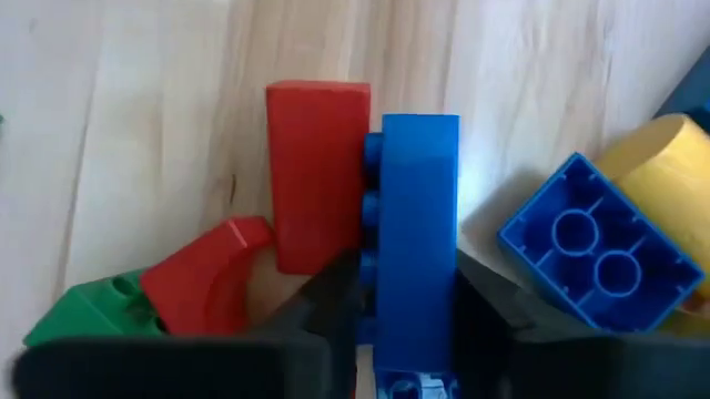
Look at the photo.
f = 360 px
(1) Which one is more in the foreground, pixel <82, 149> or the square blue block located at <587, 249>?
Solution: square blue block located at <587, 249>
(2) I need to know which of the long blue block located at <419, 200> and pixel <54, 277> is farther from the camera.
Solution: pixel <54, 277>
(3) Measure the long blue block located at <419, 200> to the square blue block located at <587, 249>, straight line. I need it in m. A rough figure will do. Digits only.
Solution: 0.05
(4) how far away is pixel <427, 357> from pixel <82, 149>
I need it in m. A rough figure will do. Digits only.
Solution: 0.13
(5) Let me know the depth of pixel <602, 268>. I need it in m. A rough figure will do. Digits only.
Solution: 0.10
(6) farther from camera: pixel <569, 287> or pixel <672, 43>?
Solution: pixel <672, 43>
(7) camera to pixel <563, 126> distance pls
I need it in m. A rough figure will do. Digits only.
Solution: 0.12
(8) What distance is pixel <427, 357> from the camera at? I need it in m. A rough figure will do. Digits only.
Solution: 0.08
